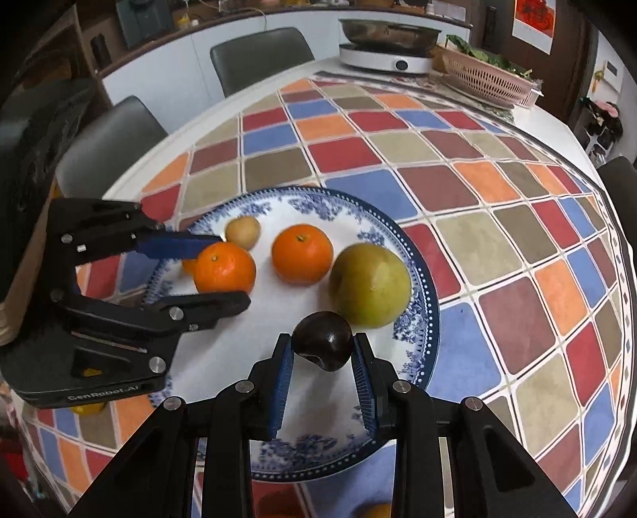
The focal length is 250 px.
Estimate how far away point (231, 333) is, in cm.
15.5
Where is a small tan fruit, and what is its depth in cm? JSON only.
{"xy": [242, 231], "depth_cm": 17.1}
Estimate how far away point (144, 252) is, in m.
0.12
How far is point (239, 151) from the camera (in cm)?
27.0
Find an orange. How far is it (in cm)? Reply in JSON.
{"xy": [301, 250], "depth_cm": 14.8}
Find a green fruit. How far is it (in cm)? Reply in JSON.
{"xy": [370, 281], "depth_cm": 12.0}
